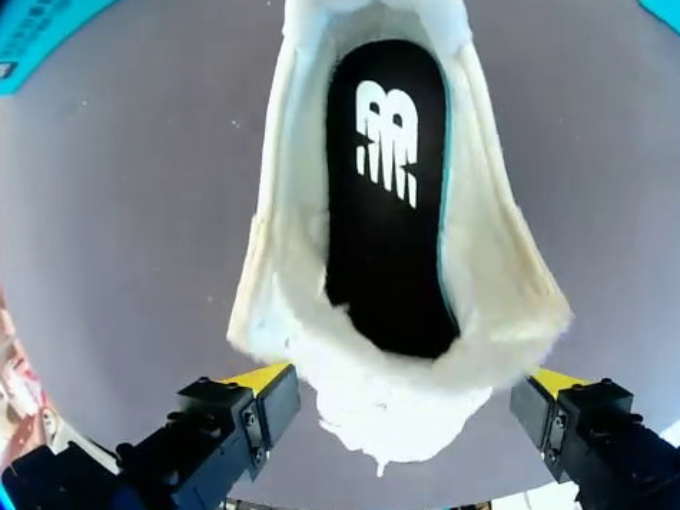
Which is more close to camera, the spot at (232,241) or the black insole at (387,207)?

the black insole at (387,207)

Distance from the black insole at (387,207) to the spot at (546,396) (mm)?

107 millimetres

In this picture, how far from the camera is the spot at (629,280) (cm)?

17.2 centimetres

